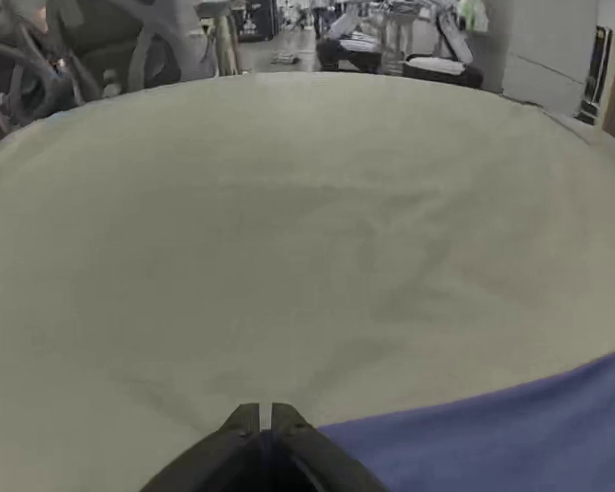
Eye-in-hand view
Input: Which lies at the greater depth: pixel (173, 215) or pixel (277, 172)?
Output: It would be pixel (277, 172).
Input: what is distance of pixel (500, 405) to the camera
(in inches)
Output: It's 4.8 in away.
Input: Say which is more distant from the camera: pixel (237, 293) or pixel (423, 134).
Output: Pixel (423, 134) is the farther one.
